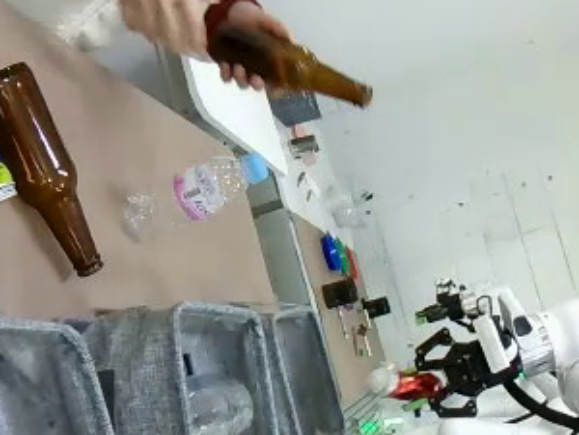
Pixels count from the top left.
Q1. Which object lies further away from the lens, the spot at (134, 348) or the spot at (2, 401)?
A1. The spot at (134, 348).

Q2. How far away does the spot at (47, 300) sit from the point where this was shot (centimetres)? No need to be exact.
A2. Roughly 57 cm.

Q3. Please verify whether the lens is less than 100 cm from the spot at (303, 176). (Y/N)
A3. N.

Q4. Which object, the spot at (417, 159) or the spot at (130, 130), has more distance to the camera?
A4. The spot at (417, 159).

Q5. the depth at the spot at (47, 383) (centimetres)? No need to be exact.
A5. Roughly 47 cm.

